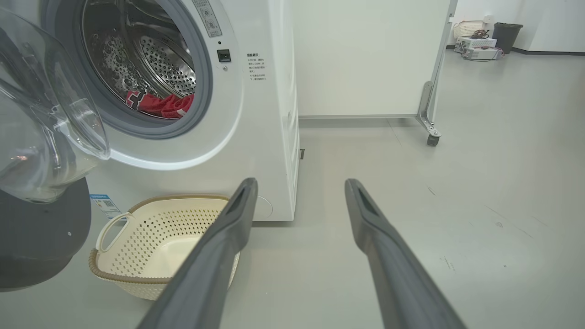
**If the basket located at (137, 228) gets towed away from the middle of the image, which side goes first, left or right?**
Left.

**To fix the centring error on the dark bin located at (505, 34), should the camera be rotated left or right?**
Right.

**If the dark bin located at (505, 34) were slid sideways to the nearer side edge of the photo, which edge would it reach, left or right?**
Right.

